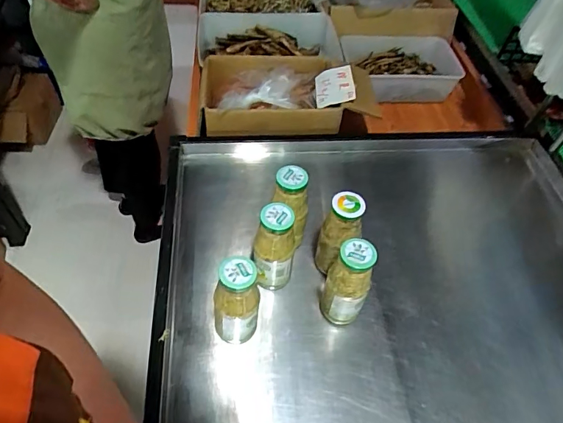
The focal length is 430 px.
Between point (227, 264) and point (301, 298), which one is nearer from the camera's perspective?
point (227, 264)

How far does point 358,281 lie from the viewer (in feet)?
1.943

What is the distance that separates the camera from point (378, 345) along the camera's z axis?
0.678 meters

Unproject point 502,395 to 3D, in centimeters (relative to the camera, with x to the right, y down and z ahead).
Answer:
(32.2, 26.8, 62.8)

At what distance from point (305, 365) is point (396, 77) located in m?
0.797

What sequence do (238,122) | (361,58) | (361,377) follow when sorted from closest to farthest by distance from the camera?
(361,377)
(238,122)
(361,58)

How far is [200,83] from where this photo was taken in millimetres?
1136

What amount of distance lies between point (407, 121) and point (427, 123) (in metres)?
0.058

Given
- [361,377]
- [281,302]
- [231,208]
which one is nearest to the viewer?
[361,377]

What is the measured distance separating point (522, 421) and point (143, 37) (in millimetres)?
1037

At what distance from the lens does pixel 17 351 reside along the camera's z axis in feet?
0.561

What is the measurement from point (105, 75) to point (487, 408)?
1.038 meters

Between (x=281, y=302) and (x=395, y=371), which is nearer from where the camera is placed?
(x=395, y=371)

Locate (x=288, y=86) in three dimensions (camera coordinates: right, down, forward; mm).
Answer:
(15, -279, 963)

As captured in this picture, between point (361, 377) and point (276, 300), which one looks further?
point (276, 300)

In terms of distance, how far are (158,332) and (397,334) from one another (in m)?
0.371

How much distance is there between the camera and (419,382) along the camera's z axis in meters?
0.640

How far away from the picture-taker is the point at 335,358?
669 millimetres

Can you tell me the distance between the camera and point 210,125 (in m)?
0.942

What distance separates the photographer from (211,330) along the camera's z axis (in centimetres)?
69.7

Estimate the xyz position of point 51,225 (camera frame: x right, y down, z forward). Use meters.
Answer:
(-0.959, 0.060, 1.795)

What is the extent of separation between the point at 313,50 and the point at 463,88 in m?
0.429

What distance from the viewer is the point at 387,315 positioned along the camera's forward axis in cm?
70.6
